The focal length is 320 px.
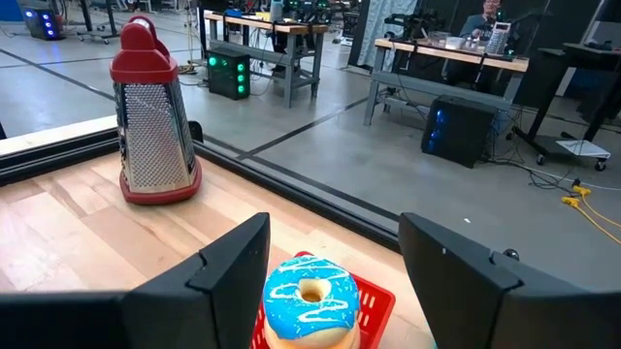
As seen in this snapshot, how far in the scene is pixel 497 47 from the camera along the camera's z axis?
254.7cm

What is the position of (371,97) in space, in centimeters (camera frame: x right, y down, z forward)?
(63.1, -75.9, 320.4)

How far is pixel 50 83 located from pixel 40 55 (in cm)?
146.7

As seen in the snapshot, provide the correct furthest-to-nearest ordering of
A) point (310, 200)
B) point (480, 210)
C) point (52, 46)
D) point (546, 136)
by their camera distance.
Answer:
1. point (52, 46)
2. point (546, 136)
3. point (480, 210)
4. point (310, 200)

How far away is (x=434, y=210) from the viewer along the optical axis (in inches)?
80.67

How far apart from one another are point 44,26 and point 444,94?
5.900 metres

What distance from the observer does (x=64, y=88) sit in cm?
332.1

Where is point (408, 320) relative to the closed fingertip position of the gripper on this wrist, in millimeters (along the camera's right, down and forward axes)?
(102, 150, 247)

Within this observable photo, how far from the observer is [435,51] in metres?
2.693

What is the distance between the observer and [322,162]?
248.1 centimetres

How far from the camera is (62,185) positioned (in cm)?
50.9

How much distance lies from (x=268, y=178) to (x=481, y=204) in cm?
206.1

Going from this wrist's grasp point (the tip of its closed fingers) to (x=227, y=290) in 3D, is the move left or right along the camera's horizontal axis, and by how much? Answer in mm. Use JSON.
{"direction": "left", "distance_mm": 27}

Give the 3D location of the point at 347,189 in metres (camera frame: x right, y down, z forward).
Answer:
(0.267, 0.119, 2.174)

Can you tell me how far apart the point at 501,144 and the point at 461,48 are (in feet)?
3.625

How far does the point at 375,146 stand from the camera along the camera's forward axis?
9.276 feet

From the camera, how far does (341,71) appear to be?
523.7 cm

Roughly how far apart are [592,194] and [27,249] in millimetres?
3263

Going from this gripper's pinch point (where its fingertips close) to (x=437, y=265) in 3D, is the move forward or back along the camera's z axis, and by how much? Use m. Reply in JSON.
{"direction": "back", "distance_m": 0.027}

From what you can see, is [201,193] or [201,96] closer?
[201,193]

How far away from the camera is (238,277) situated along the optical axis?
0.234 ft

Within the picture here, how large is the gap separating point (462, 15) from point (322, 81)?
79.61 inches

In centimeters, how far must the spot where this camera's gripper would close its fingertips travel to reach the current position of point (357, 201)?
198.9

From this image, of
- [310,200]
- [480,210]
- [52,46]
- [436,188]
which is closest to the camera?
[310,200]

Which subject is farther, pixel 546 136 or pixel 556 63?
pixel 546 136

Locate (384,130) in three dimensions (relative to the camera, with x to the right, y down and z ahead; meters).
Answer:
(0.768, -0.424, 3.202)

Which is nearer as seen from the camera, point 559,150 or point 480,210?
point 480,210
